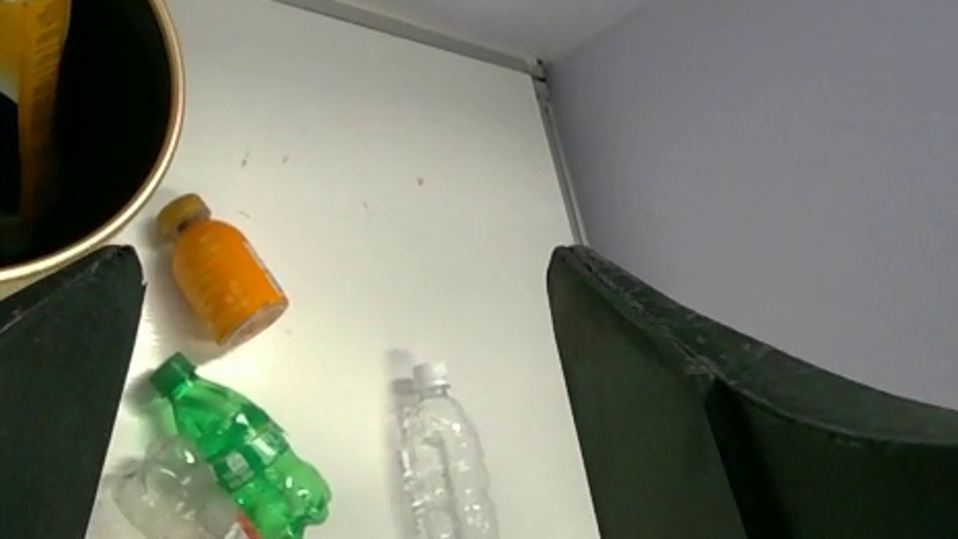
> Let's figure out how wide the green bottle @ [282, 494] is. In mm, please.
51
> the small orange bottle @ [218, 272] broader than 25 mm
yes
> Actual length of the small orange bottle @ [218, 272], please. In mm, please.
120
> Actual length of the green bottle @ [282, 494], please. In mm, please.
152
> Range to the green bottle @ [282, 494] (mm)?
564
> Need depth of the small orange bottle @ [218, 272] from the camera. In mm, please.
595
